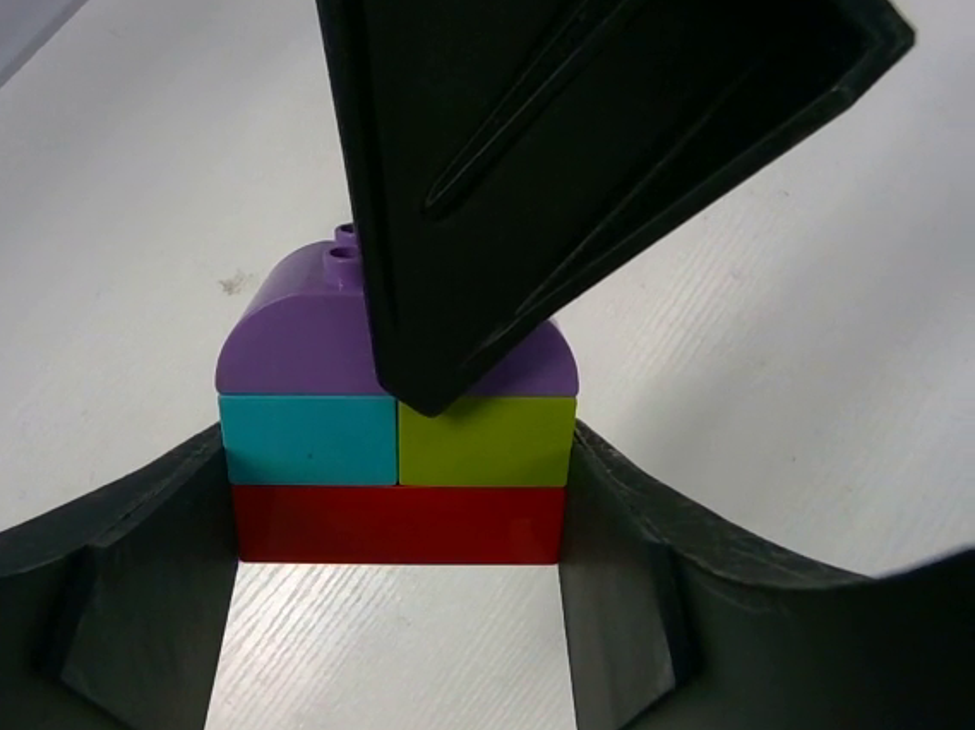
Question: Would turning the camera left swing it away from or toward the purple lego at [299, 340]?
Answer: toward

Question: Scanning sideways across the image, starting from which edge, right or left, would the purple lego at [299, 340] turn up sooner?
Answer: left

